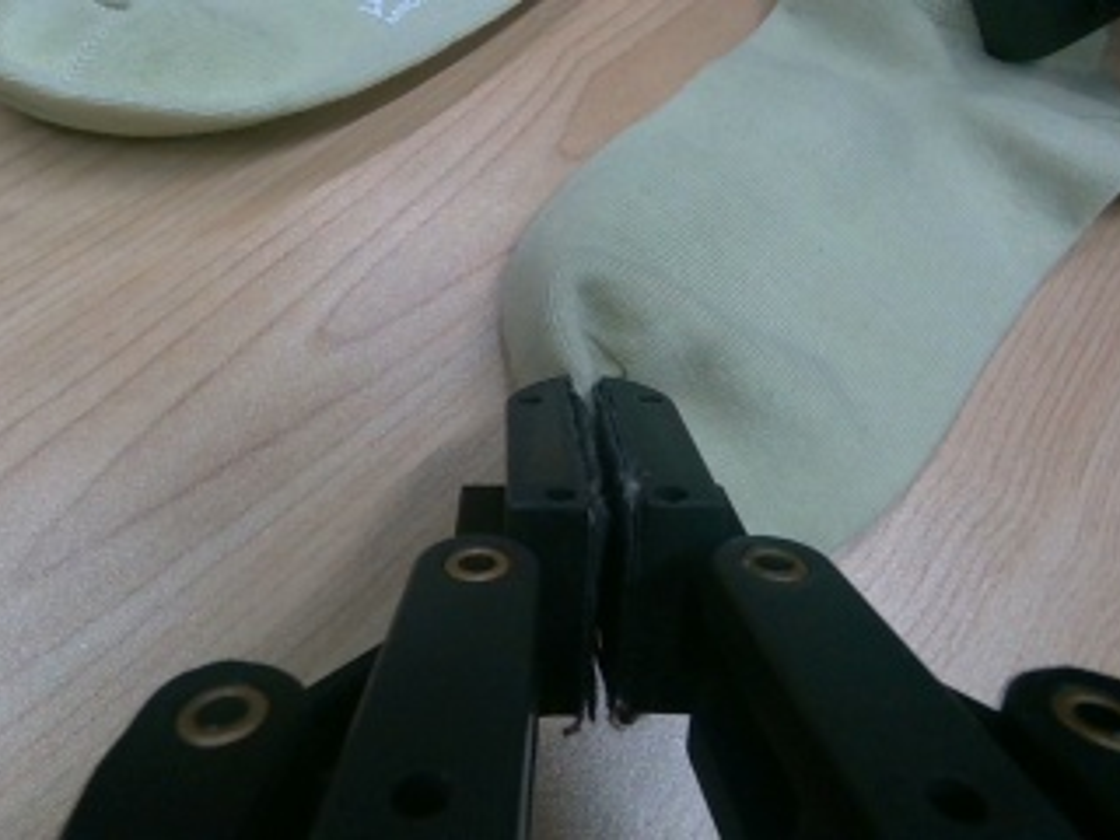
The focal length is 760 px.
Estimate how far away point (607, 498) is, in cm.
8.4
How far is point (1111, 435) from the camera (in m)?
0.134
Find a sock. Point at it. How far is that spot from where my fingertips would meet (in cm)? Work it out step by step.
Where the fingertips would meet: at (576, 471), depth ≈ 11.4 cm
Sock: at (785, 257), depth ≈ 13.6 cm
Ahead = object depth − fingertip depth = 13.6 − 11.4 = 2.2 cm
Right of the fingertips ≈ 4.0 cm
Down from the fingertips ≈ -3.7 cm
Straight-line distance = √(ahead² + right² + down²) = √(2.2² + 4.0² + (-3.7)²) = 5.9 cm
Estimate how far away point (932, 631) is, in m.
0.112
